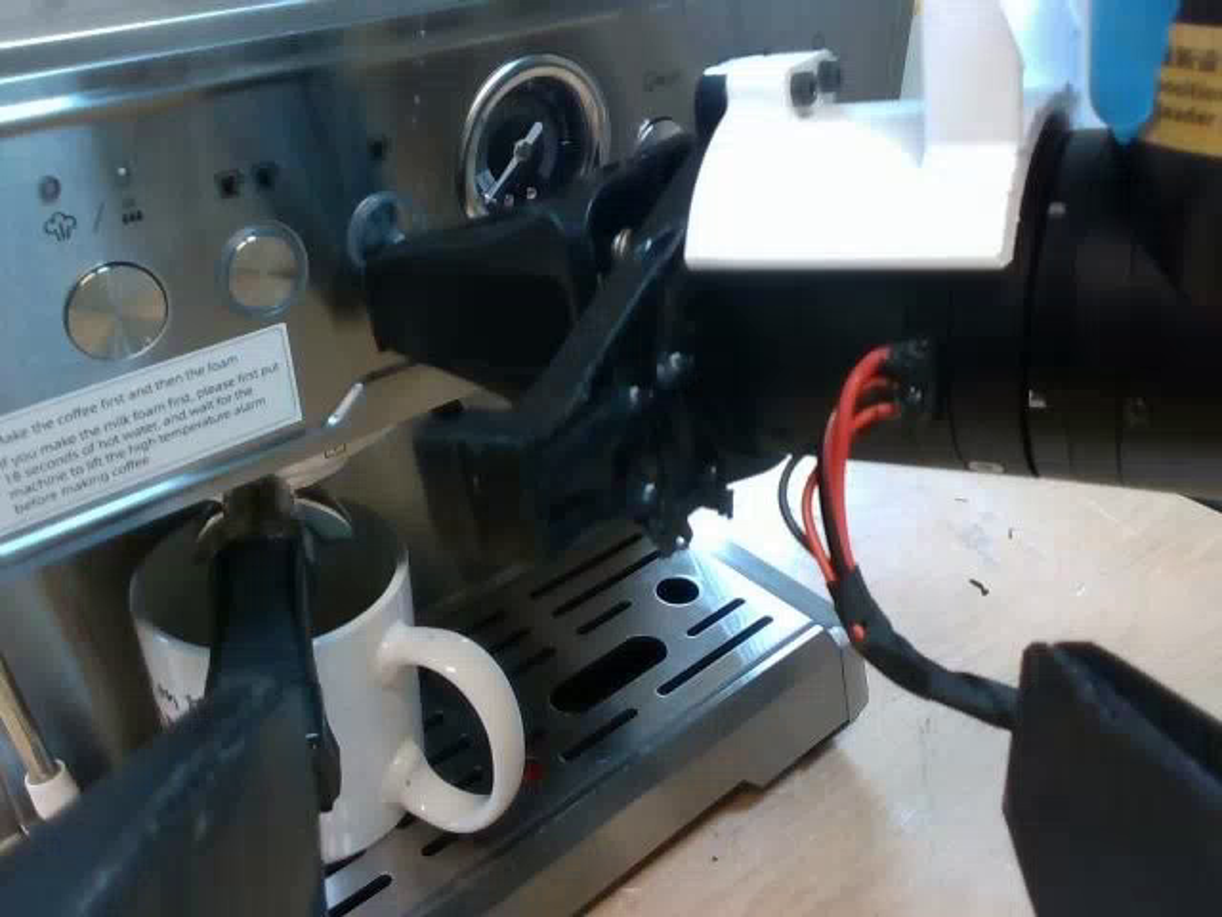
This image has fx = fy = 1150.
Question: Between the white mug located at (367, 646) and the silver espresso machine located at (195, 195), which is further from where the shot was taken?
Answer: It would be the white mug.

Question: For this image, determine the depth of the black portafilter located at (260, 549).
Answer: Depth: 280 mm.

